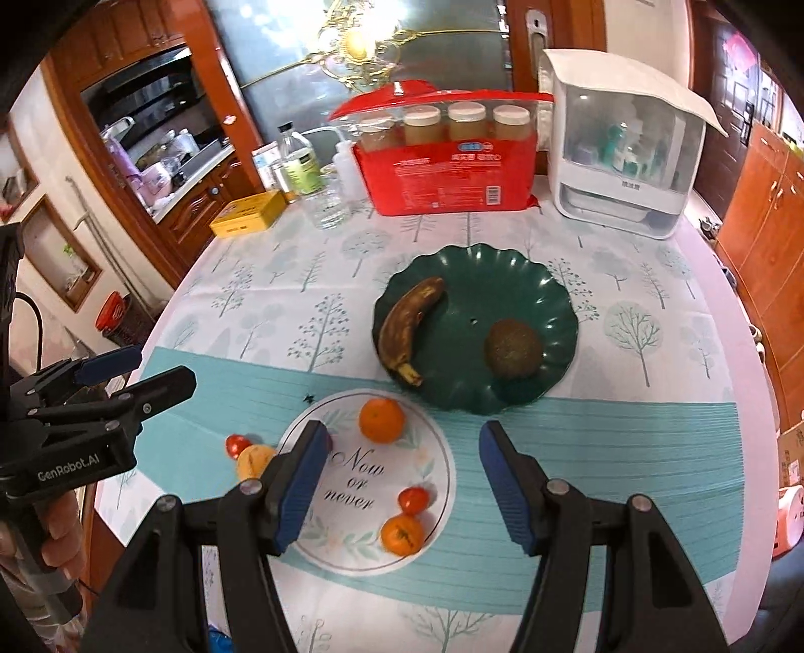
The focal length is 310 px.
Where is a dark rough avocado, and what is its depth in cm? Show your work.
Location: (512, 347)
Edge pixels: (513, 319), (513, 378)
Size in the image = 378 - 319 = 59 px
True size: about 5.7 cm
Distance = focal length * true size / size in the image = 310 * 5.7 / 59 = 29.9 cm
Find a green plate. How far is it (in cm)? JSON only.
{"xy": [492, 284], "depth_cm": 38.1}
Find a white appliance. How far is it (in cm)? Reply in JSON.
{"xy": [601, 175], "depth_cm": 33.4}
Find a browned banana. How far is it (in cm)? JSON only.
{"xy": [395, 345], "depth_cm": 31.6}
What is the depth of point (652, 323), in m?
0.31
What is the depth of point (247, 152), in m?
0.60
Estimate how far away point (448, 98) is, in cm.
32.8
